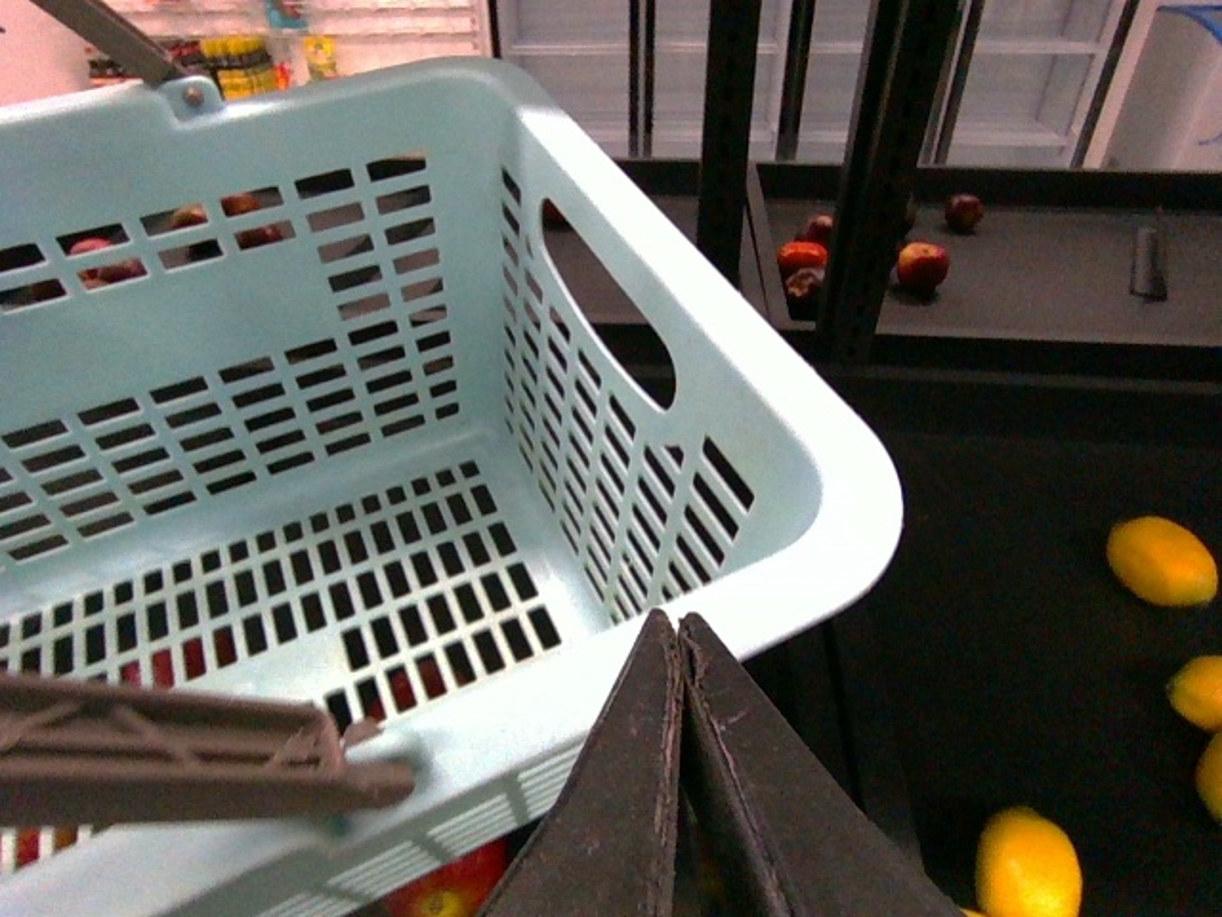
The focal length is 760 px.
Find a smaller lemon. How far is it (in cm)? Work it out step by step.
Location: (1156, 554)
Edges: (1145, 598), (1181, 526)
Apparent size = √((1181 − 1145)² + (598 − 526)²) = 80 px
Physical size ≈ 7.0 cm
Distance from the camera = focal length × physical size / apparent size = 760 × 7.0 / 80 = 66.5 cm
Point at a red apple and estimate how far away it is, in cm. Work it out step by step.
Location: (923, 266)
Edges: (912, 291), (931, 243)
Apparent size = √((931 − 912)² + (291 − 243)²) = 52 px
Physical size ≈ 7.9 cm
Distance from the camera = focal length × physical size / apparent size = 760 × 7.9 / 52 = 115.5 cm
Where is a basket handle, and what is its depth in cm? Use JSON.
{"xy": [138, 46], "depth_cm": 26.7}
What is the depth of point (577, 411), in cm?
31.6
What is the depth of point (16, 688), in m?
0.089
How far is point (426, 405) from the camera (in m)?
0.404
